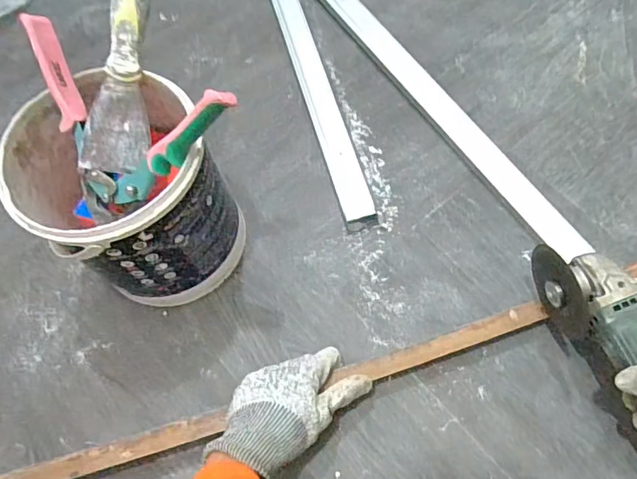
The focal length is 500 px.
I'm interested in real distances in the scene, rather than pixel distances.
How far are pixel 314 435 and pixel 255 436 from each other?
0.205 feet

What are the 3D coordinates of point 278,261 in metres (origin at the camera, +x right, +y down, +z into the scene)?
(-0.047, 0.028, 0.622)

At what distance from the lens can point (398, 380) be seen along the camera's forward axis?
54.6 centimetres

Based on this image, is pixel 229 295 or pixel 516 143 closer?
pixel 229 295

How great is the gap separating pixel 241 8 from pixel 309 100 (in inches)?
9.21

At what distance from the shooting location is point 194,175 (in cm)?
47.2

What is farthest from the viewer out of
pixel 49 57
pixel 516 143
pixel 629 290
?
pixel 516 143

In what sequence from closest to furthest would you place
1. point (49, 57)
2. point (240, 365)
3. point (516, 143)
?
point (49, 57) < point (240, 365) < point (516, 143)

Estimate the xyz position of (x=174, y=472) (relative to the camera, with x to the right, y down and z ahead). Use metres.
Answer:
(-0.151, 0.246, 0.530)

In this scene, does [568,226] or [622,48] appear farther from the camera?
[622,48]

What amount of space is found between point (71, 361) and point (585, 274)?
1.853 ft

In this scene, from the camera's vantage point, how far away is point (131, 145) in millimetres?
502

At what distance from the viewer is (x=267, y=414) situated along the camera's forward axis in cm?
45.6

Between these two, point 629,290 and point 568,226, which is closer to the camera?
point 629,290

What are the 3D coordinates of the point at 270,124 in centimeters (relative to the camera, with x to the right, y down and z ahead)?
(-6.2, -15.4, 70.9)

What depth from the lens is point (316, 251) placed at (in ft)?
2.046

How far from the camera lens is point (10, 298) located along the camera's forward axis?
63.1cm

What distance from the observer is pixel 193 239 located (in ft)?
1.716

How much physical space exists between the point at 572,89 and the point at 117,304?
666 millimetres

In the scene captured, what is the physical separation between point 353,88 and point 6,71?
1.621 feet

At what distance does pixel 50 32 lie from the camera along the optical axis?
49.4 cm

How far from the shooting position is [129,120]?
50.3 centimetres

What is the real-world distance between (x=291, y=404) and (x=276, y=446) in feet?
0.138
